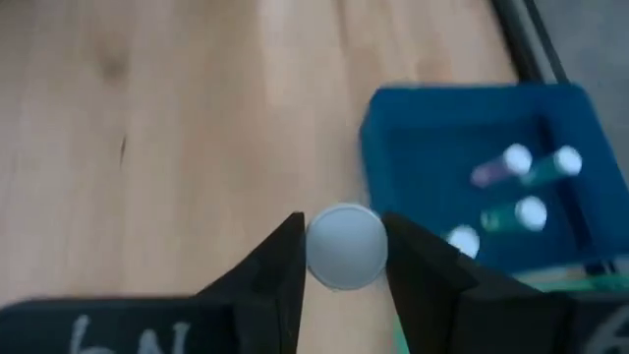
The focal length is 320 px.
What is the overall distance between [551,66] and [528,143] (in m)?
0.137

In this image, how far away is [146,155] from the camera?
30.4 centimetres

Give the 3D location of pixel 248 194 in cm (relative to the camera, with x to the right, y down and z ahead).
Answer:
(-6.4, 1.9, 31.2)

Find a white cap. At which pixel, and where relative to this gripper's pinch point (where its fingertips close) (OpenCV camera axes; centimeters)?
(346,249), offset (0.0, 0.5, -1.0)

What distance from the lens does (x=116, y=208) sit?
11.20 inches

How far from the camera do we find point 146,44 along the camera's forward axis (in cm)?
33.6

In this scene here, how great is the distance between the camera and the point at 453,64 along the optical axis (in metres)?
0.416

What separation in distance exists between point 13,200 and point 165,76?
0.570ft

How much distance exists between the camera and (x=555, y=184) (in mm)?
384

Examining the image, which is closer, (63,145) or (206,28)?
(63,145)

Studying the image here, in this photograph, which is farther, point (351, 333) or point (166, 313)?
point (351, 333)

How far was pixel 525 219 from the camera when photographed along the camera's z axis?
11.75 inches

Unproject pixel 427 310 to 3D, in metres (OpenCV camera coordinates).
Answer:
(0.025, 0.030, 0.070)

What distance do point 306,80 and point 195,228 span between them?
0.660 feet

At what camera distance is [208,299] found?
1.36 inches

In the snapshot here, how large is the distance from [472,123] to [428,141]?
0.228 feet

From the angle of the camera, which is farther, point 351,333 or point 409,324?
point 351,333

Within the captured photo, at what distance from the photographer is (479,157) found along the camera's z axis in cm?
37.9
